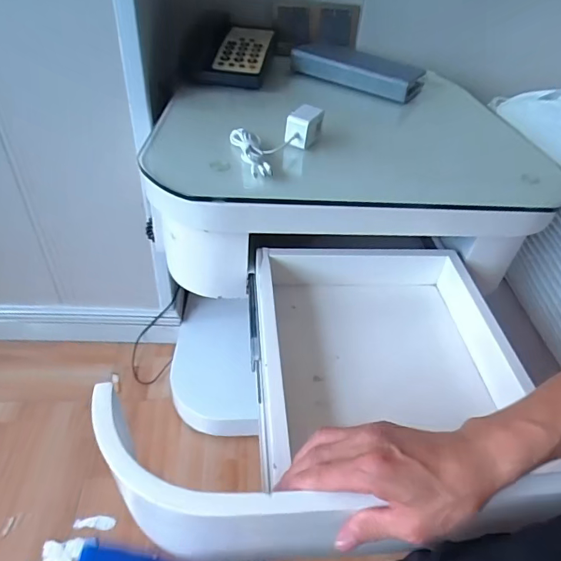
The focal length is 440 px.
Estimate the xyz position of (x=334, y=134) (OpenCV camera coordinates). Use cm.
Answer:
(8.3, -22.3, 67.4)

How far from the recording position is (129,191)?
0.89 m

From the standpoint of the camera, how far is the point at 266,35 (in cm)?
81.7

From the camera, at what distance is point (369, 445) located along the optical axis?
1.068 ft

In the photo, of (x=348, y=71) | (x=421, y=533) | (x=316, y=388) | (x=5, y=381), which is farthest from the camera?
(x=5, y=381)

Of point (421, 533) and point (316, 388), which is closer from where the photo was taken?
point (421, 533)

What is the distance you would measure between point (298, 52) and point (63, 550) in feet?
3.11

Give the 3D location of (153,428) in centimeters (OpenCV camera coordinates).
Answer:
(-25.3, 29.7, 88.5)

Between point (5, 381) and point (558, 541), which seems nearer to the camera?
point (558, 541)

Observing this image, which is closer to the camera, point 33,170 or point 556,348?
point 556,348

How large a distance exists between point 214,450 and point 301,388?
43.3cm

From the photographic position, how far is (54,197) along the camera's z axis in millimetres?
869

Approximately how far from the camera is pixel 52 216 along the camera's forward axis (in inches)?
34.94

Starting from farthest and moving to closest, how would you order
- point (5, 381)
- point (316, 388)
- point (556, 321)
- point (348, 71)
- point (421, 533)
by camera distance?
point (5, 381) → point (348, 71) → point (556, 321) → point (316, 388) → point (421, 533)

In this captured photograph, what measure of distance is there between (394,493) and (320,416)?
0.668ft

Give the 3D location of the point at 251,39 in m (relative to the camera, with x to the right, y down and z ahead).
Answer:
(-0.052, -0.434, 0.795)

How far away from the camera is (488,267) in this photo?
0.66m

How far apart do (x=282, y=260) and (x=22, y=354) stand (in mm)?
746

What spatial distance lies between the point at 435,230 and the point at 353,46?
68.4 cm

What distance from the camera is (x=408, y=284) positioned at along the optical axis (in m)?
0.65

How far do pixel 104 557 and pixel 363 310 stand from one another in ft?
1.35

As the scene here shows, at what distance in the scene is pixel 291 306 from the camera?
61.1cm

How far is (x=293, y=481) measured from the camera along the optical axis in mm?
345
